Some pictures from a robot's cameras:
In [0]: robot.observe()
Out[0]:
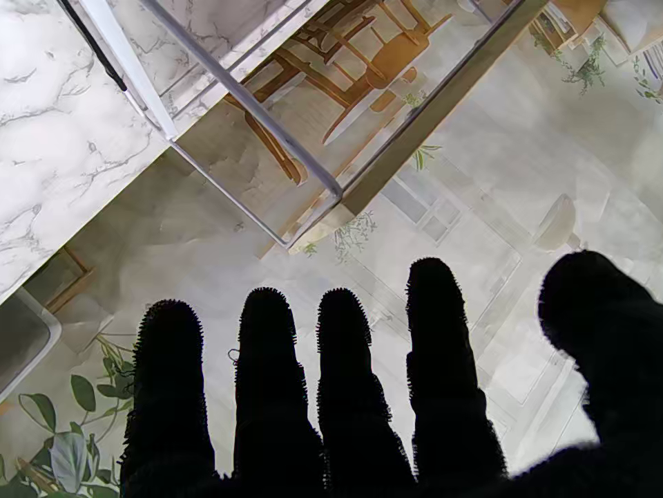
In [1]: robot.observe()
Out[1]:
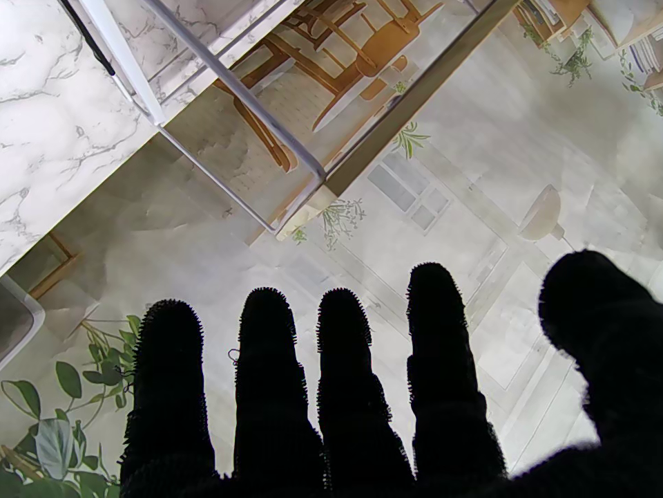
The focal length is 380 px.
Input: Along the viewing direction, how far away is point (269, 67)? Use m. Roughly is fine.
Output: 0.68
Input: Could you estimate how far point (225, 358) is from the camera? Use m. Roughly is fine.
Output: 0.62
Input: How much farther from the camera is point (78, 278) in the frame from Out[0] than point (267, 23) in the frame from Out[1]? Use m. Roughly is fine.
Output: 0.16
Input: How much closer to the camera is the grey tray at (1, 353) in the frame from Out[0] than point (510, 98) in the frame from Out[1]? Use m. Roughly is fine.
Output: 0.20
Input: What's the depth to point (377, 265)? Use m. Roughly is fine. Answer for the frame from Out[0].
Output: 0.66
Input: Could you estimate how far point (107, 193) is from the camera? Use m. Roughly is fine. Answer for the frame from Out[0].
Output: 0.42
